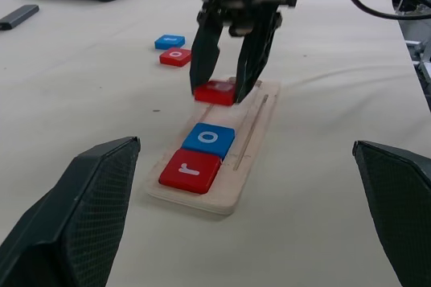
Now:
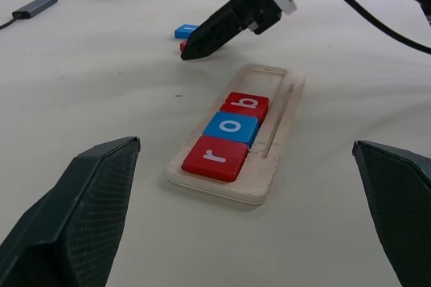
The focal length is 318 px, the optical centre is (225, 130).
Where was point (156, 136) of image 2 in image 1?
hidden
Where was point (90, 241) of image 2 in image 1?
on the gripper
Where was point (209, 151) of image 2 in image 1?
[184, 164]
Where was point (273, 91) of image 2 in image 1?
[249, 102]
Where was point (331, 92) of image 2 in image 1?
[303, 101]
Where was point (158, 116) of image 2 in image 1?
[136, 130]
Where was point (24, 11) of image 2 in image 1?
[5, 22]
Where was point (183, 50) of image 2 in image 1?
[163, 62]
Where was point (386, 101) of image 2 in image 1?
[354, 109]
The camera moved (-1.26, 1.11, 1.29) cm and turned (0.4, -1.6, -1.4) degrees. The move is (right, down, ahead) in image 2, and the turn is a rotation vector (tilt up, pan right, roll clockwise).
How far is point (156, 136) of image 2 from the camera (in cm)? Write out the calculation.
Same point in image 1: hidden, so can't triangulate
Depth by eye ≈ 23.4 cm
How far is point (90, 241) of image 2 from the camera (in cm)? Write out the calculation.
Same point in image 1: it moves with the camera, so can't triangulate
Depth by eye ≈ 6.5 cm
